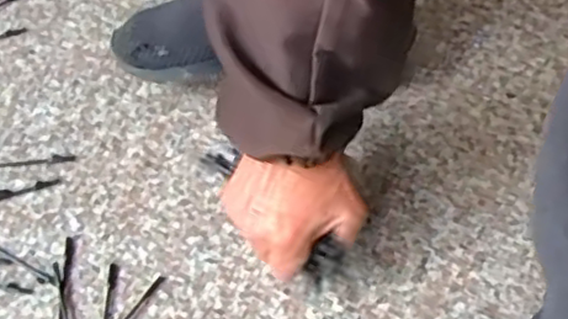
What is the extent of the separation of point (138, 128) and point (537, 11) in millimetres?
376

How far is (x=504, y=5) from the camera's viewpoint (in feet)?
2.259

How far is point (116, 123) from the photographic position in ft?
1.962

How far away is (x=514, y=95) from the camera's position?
635 mm

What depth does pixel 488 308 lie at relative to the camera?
524 millimetres

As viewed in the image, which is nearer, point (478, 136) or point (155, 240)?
point (155, 240)

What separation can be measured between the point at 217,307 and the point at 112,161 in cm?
15.4

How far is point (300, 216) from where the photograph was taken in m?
0.469

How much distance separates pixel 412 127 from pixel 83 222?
0.278m

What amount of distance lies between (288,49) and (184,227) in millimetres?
188

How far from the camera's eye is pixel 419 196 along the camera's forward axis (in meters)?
0.574

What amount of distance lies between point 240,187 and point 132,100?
17.4cm

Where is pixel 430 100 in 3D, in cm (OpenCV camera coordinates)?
(12.0, -4.9, 62.9)

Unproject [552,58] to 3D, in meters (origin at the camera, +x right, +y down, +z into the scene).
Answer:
(0.228, -0.086, 0.662)

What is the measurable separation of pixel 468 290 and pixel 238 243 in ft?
0.552

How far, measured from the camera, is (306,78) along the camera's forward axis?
1.424 feet

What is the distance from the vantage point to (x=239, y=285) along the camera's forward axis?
0.523m

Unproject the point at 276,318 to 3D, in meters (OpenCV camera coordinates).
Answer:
(-0.006, 0.113, 0.510)

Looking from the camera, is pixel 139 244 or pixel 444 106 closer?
pixel 139 244

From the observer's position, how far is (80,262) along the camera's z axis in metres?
0.523
